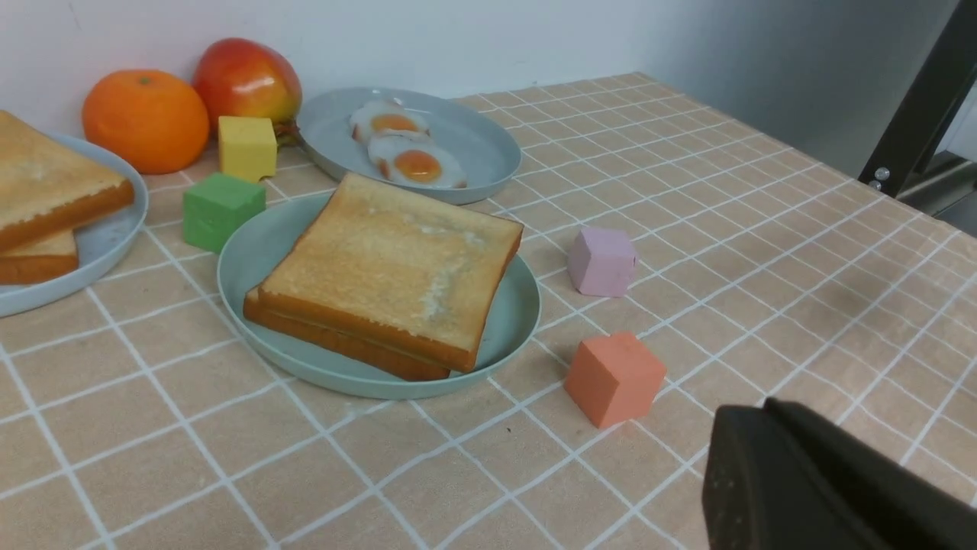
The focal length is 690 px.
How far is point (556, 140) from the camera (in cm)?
69.1
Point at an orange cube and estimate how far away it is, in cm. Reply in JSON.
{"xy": [614, 377], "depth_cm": 34.6}
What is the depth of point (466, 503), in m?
0.305
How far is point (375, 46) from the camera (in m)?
0.622
